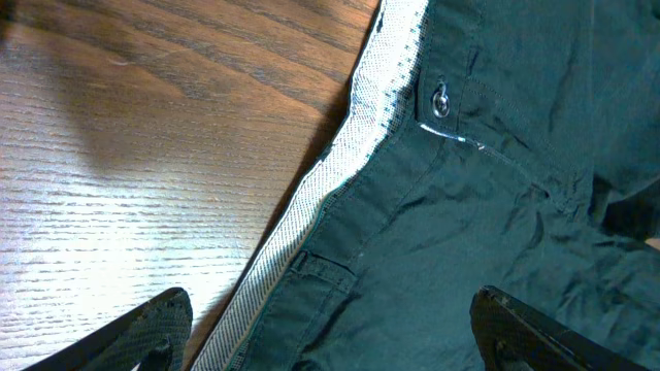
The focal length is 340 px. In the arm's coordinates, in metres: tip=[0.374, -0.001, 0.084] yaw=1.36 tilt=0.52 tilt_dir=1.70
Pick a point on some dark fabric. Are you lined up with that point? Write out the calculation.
Dark fabric: at (500, 210)
Going straight down, the gripper lands at: (245, 204)
Error right in the image ≈ 0.194 m
Error up in the image ≈ -0.033 m
Image right, in the arm's axes = (cos(yaw), sin(yaw)) = (cos(1.36), sin(1.36)) = (0.209, 0.978)
Image up, in the arm's axes = (-sin(yaw), cos(yaw)) = (-0.978, 0.209)
Move = error right × image right + error up × image up = 0.194 × (0.209, 0.978) + (-0.033) × (-0.978, 0.209) = (0.073, 0.183) m
New position = tip + move = (0.374, -0.001) + (0.073, 0.183) = (0.447, 0.182) m
Distance to move = √(0.073² + 0.183²) = 0.197 m
Lined up (within 0.02 m)? 0.197 ≥ 0.02, so no
